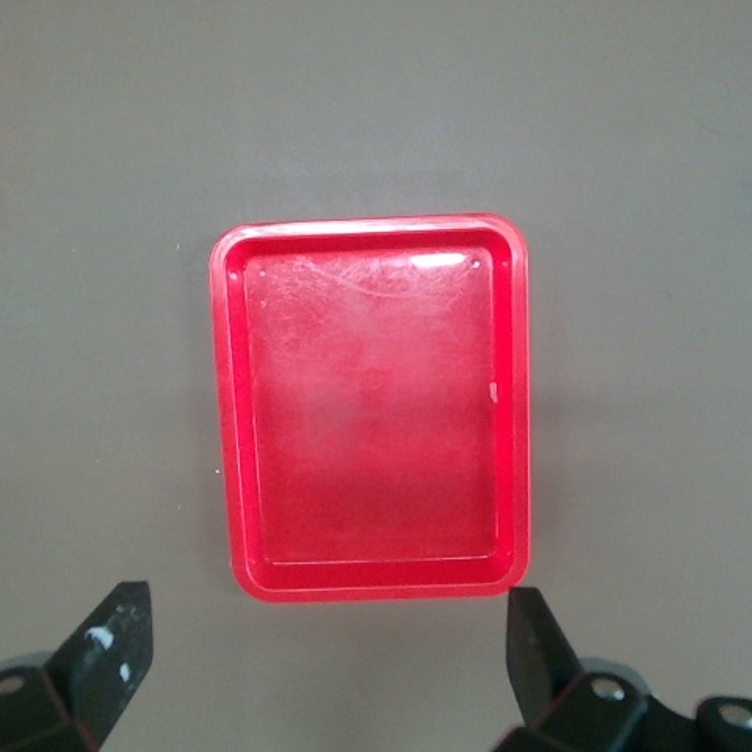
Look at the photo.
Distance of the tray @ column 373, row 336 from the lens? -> Approx. 538 mm
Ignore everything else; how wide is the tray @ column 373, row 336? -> Approx. 264 mm
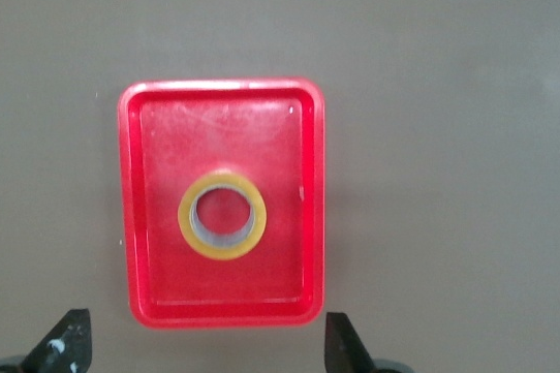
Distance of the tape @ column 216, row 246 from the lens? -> Approx. 518 mm
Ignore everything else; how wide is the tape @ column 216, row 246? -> Approx. 112 mm
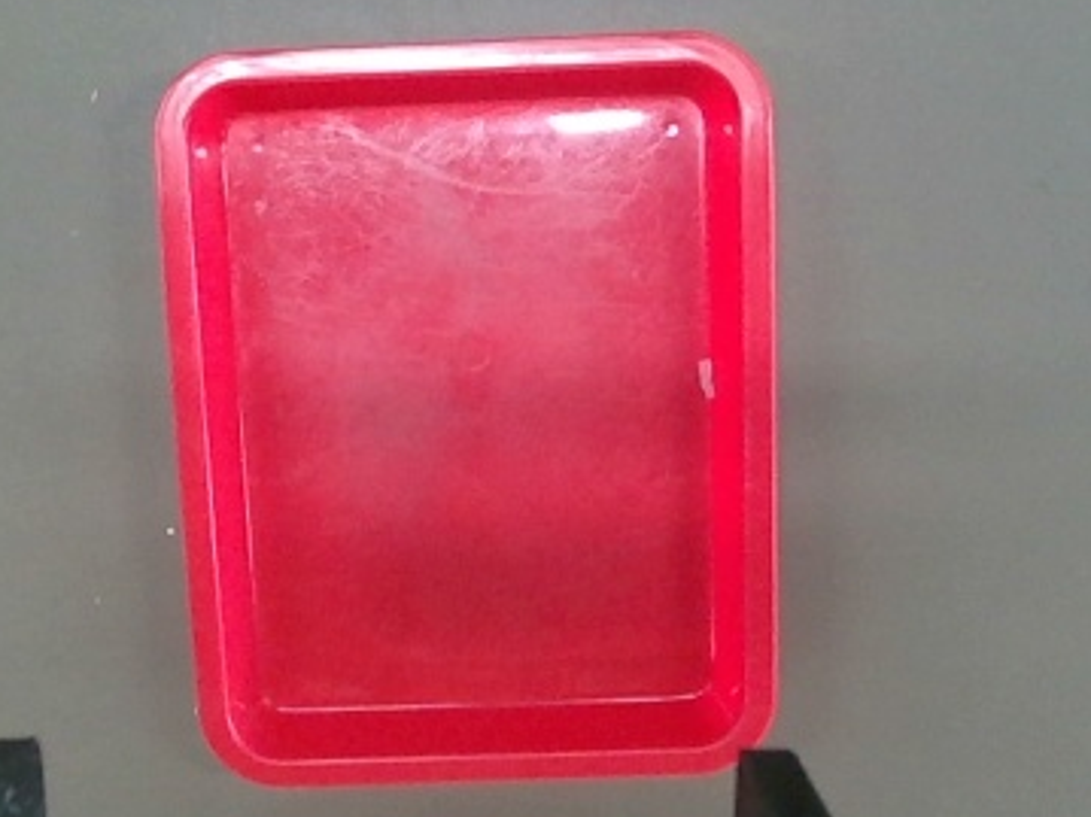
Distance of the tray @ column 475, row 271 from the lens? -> Approx. 539 mm
